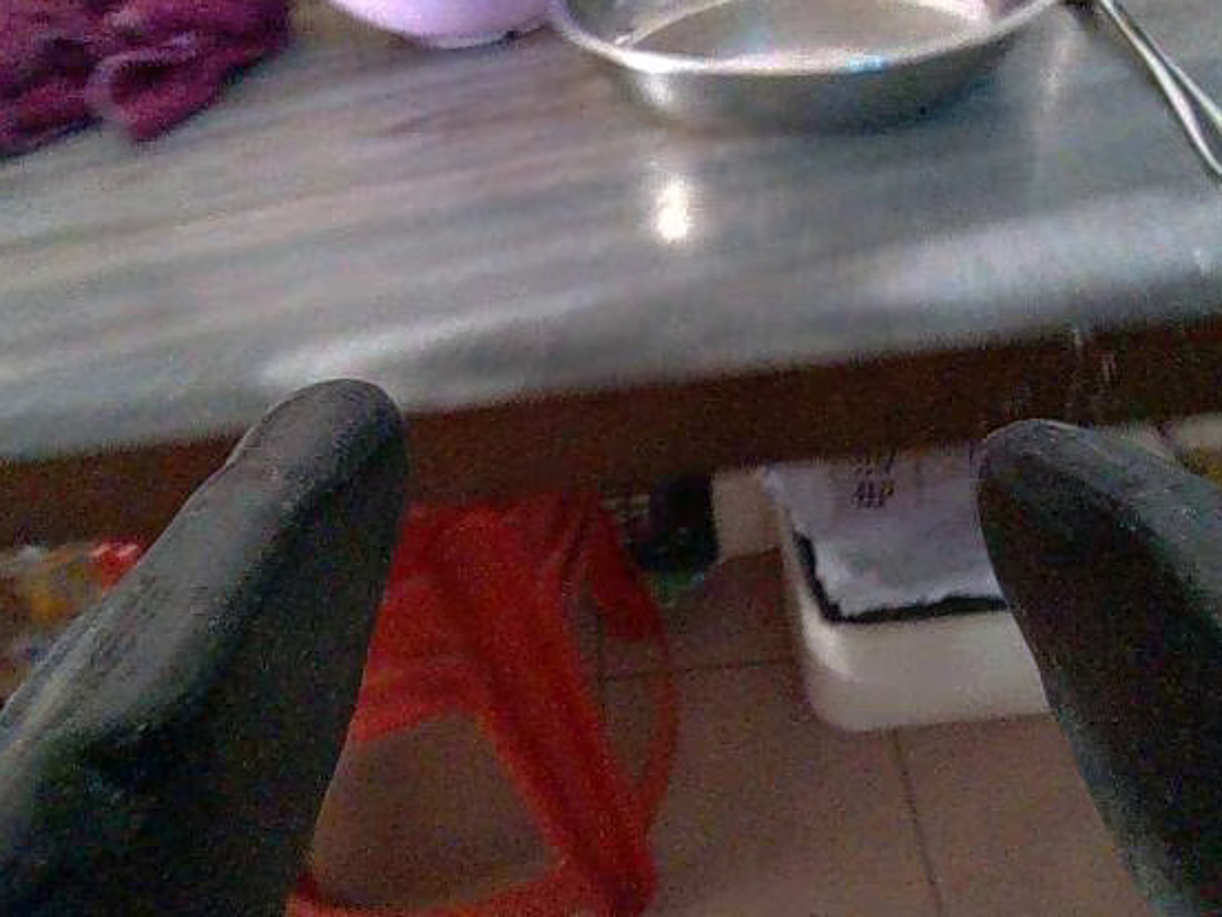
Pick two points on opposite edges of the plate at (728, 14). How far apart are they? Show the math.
Real size ≈ 14.4 cm
Opposite edges: (550, 19), (1050, 7)
Size in pixels = sqrt((1050 - 550)^2 + (19 - 7)^2) = 500 px
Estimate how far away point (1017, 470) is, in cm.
9.5
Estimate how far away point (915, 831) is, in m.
0.801
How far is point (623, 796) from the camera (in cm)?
68.7
